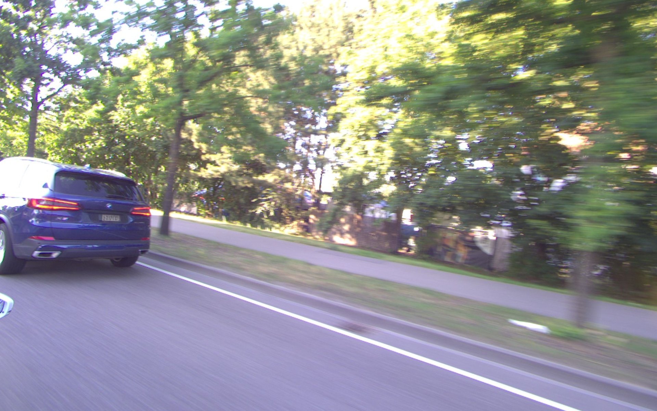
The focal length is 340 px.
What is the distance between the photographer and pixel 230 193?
22.8 metres

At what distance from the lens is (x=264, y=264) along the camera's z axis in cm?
825

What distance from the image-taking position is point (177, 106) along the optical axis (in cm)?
924

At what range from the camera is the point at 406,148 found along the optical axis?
12896 mm

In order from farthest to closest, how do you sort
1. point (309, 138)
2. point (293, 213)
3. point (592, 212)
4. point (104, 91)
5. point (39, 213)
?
point (293, 213) → point (309, 138) → point (104, 91) → point (592, 212) → point (39, 213)

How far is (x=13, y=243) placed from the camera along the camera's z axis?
15.6 feet

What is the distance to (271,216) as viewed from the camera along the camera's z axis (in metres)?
23.7

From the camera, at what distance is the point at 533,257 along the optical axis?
1500 centimetres

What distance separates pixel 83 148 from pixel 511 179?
112ft

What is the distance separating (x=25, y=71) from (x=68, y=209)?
39.3 feet

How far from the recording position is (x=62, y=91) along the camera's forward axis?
16.8 m

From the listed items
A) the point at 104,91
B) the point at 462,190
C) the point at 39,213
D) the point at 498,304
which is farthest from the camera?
the point at 462,190

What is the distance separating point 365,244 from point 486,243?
652 cm

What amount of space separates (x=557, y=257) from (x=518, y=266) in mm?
1634

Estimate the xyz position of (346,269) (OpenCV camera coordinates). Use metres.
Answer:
(0.43, 1.37, 8.76)

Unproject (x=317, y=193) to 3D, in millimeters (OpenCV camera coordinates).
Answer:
(-853, -1392, 22750)

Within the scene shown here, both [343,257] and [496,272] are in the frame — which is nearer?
[343,257]

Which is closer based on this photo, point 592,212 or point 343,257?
point 592,212

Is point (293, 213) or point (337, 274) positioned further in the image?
point (293, 213)

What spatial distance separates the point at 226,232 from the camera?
13667 mm

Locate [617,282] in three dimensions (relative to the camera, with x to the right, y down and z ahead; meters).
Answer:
(11.59, 2.64, 13.63)

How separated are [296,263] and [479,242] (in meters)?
11.5

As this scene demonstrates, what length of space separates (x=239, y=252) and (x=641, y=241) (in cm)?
1047
